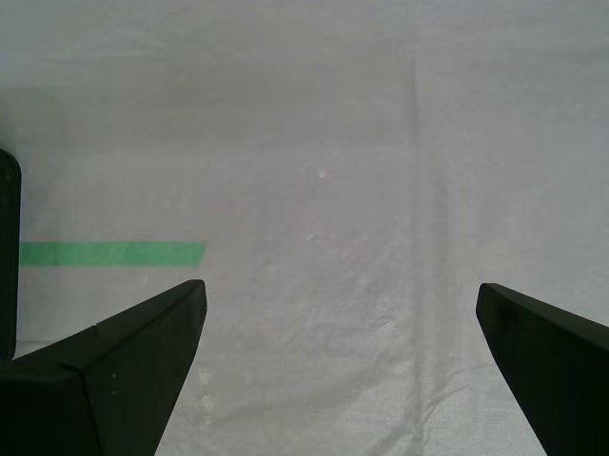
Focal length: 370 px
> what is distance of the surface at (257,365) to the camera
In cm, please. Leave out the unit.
28.0
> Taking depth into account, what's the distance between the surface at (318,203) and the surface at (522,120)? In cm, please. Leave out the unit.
17.2
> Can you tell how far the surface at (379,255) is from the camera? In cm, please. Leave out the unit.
28.2
